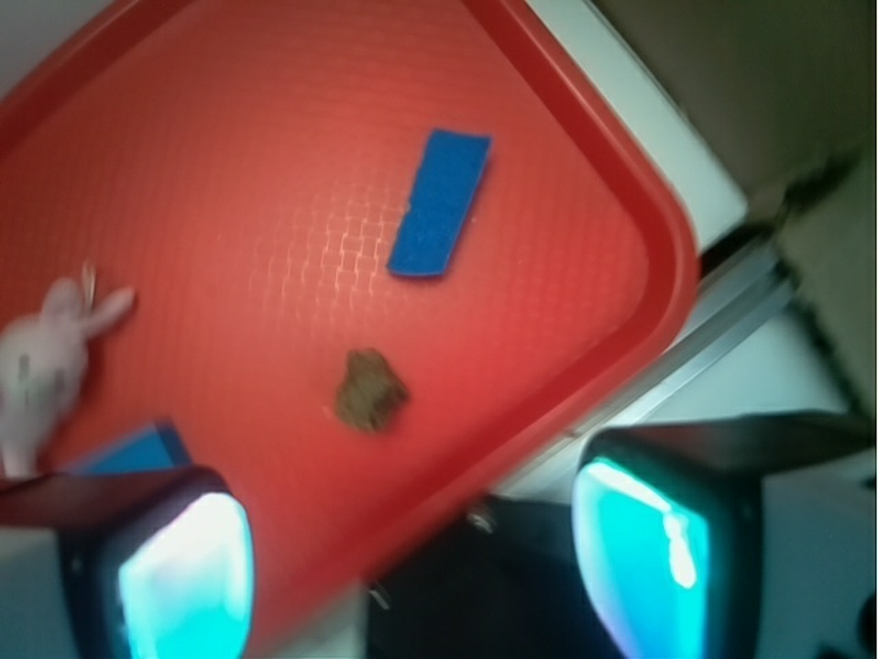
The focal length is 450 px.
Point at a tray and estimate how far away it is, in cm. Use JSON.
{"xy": [217, 150], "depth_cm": 22.2}
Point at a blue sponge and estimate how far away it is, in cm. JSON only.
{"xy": [453, 165], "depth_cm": 21.0}
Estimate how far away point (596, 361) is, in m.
0.212
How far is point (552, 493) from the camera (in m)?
0.217
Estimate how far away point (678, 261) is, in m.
0.206
